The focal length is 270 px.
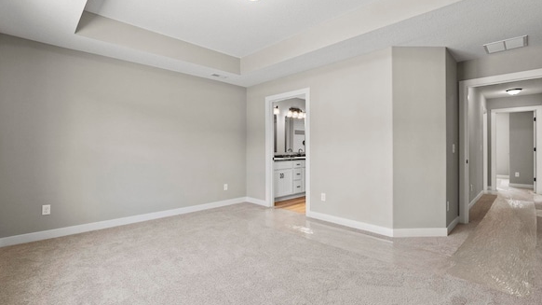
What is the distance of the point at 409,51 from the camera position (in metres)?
3.27

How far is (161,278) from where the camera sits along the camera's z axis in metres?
2.30

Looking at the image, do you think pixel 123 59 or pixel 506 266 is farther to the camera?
pixel 123 59

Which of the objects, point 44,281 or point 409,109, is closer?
point 44,281

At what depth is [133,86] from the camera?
13.1ft

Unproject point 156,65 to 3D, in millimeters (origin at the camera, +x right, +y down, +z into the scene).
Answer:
(-1673, -1279, 4111)

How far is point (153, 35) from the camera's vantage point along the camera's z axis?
11.7 feet

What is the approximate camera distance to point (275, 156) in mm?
5948

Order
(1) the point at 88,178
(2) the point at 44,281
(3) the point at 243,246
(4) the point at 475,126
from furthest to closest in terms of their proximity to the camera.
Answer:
(4) the point at 475,126 > (1) the point at 88,178 > (3) the point at 243,246 > (2) the point at 44,281

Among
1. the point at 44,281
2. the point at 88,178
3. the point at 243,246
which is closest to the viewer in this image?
the point at 44,281

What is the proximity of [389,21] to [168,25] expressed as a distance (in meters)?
2.52

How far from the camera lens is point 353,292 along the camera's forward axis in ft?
6.60

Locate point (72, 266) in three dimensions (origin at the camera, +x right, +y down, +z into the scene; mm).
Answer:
(-1783, 1022, 2564)

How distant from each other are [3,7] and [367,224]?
436 cm

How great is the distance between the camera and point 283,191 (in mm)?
5578

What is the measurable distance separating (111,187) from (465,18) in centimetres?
456

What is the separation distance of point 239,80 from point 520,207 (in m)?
5.48

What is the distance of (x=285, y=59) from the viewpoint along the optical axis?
12.3ft

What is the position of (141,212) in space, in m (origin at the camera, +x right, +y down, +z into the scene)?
(-1.89, 0.87, 4.11)

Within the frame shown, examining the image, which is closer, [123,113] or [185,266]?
[185,266]

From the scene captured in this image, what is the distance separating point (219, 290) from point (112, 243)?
1.73 meters

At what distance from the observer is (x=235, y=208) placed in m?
4.89

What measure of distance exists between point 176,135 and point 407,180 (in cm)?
345
